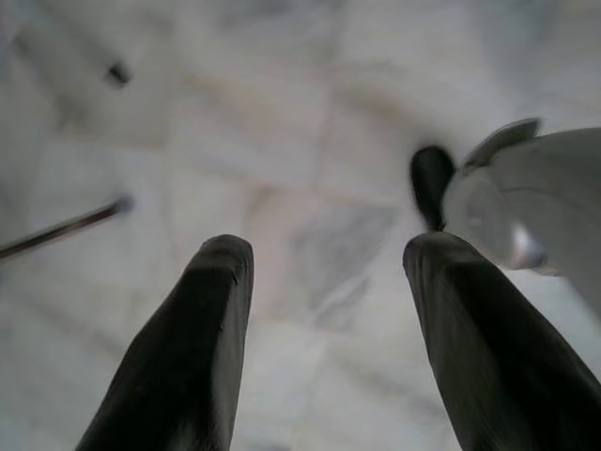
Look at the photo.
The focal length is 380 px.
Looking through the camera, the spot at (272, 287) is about 27.0 inches away.
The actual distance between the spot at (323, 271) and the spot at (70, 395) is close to 27.6 inches.
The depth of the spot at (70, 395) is 34.7 inches.
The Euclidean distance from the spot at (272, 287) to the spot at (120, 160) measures 16.1 inches.
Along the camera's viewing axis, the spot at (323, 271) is 25.9 inches out.
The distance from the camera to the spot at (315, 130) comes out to 23.8 inches.
